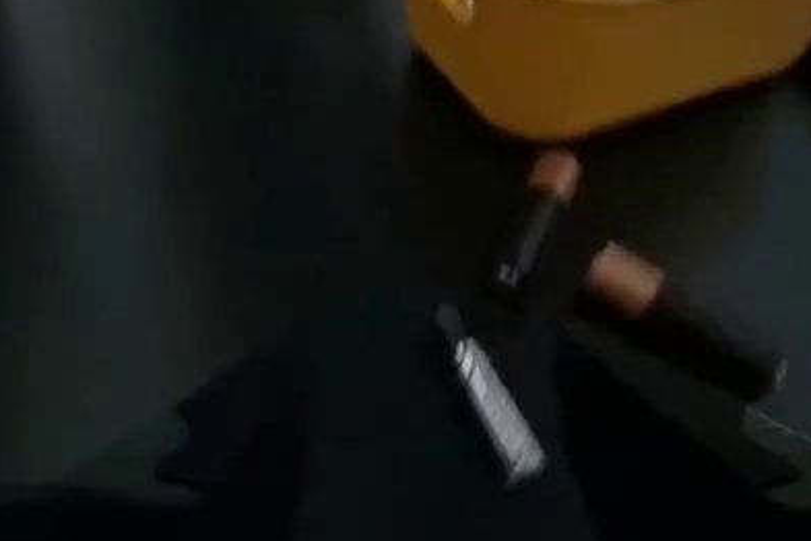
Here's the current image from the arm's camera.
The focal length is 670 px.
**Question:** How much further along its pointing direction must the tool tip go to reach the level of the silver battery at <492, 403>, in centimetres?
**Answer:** 3.3cm

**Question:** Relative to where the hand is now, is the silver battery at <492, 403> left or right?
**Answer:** right

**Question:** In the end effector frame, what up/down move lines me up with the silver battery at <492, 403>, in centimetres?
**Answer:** 3.4cm down

